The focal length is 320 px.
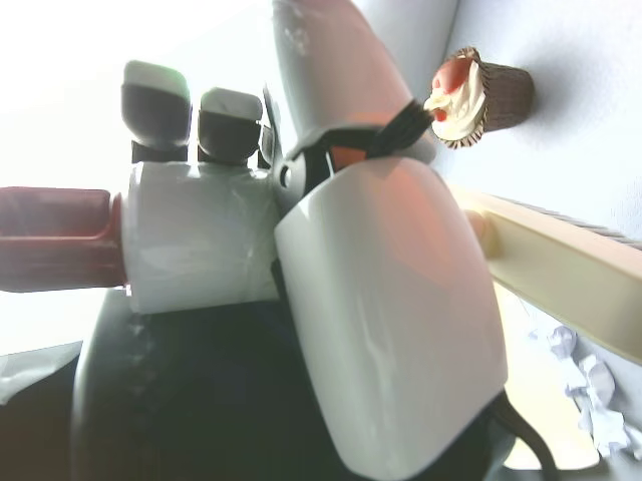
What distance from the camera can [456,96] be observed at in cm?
19.6

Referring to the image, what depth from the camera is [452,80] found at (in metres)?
0.194

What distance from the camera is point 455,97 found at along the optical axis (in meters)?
0.197

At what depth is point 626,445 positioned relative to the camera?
19.2 centimetres
